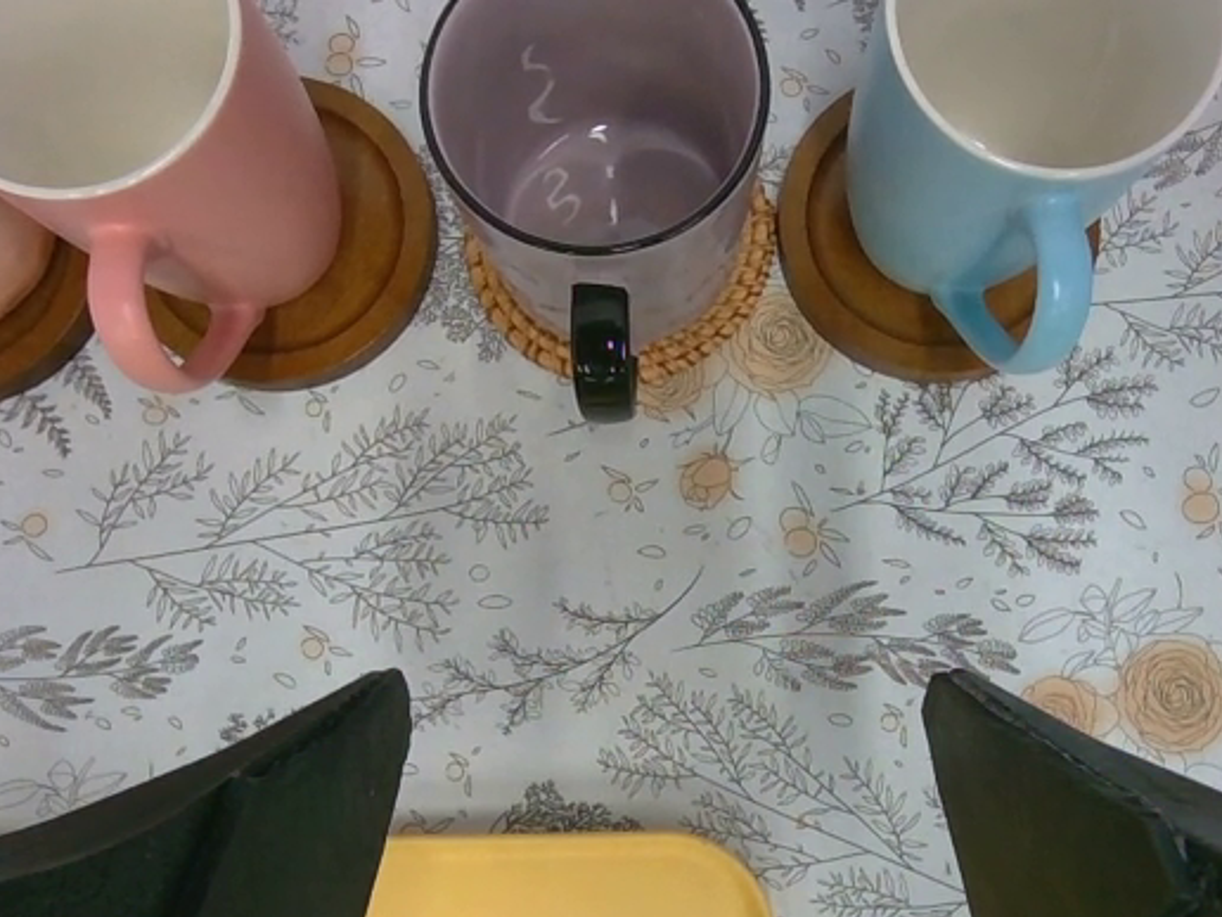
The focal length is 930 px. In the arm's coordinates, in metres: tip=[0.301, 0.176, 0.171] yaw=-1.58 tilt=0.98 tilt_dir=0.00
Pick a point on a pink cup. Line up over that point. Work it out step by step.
Pink cup: at (121, 143)
Going straight down, the gripper lands at: (681, 685)
Gap right in the image ≈ -0.173 m
Gap up in the image ≈ 0.166 m
Image right, in the arm's axes = (cos(yaw), sin(yaw)) = (cos(-1.58), sin(-1.58)) = (-0.009, -1.000)
Image up, in the arm's axes = (-sin(yaw), cos(yaw)) = (1.000, -0.009)
Move = gap right · image right + gap up · image up = -0.173 · (-0.009, -1.000) + 0.166 · (1.000, -0.009) = (0.168, 0.172) m
Goal = tip + move = (0.301, 0.176) + (0.168, 0.172) = (0.469, 0.348) m
Length of the move = √(0.168² + 0.172²) = 0.240 m
Lined up to begin with (within 0.02 m)? 0.240 ≥ 0.02, so no
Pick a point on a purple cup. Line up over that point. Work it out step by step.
Purple cup: at (595, 143)
Going straight down, the gripper lands at: (681, 685)
Gap right in the image ≈ -0.029 m
Gap up in the image ≈ 0.182 m
Image right, in the arm's axes = (cos(yaw), sin(yaw)) = (cos(-1.58), sin(-1.58)) = (-0.009, -1.000)
Image up, in the arm's axes = (-sin(yaw), cos(yaw)) = (1.000, -0.009)
Move = gap right · image right + gap up · image up = -0.029 · (-0.009, -1.000) + 0.182 · (1.000, -0.009) = (0.182, 0.027) m
Goal = tip + move = (0.301, 0.176) + (0.182, 0.027) = (0.483, 0.203) m
Length of the move = √(0.182² + 0.027²) = 0.184 m
Lined up to begin with (within 0.02 m)? 0.184 ≥ 0.02, so no
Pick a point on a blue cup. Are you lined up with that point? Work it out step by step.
Blue cup: at (1043, 122)
Going straight down, the gripper lands at: (681, 685)
Gap right in the image ≈ 0.111 m
Gap up in the image ≈ 0.172 m
Image right, in the arm's axes = (cos(yaw), sin(yaw)) = (cos(-1.58), sin(-1.58)) = (-0.009, -1.000)
Image up, in the arm's axes = (-sin(yaw), cos(yaw)) = (1.000, -0.009)
Move = gap right · image right + gap up · image up = 0.111 · (-0.009, -1.000) + 0.172 · (1.000, -0.009) = (0.171, -0.113) m
Goal = tip + move = (0.301, 0.176) + (0.171, -0.113) = (0.472, 0.063) m
Length of the move = √(0.171² + (-0.113)²) = 0.205 m
Lined up (within 0.02 m)? 0.205 ≥ 0.02, so no
